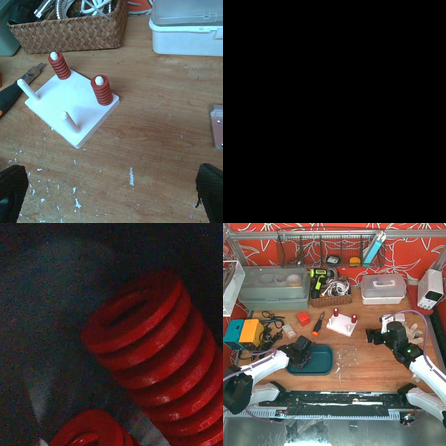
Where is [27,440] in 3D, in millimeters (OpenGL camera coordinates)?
(-27, -34, -93)

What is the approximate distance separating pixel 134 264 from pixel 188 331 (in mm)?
27

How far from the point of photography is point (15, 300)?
8.2cm

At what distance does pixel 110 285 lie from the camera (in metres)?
0.091

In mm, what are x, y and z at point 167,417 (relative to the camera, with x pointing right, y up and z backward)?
(15, -22, -78)

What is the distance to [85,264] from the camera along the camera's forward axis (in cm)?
8.7

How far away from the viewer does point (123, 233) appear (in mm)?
86

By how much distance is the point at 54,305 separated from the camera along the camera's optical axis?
0.284ft

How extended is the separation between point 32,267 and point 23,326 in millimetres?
16

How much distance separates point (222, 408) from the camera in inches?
3.11

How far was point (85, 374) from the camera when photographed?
0.312 ft

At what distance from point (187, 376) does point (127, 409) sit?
0.037m

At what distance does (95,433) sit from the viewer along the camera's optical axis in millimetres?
85

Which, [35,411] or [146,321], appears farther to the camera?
[35,411]

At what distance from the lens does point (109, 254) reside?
0.288 feet

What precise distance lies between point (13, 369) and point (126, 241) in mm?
49

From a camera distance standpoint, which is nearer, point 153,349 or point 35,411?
point 153,349

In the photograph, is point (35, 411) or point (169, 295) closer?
point (169, 295)

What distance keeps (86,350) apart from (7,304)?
2.7 centimetres

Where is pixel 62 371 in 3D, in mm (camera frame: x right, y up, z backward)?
(-15, -11, -92)

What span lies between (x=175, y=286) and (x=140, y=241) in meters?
0.020
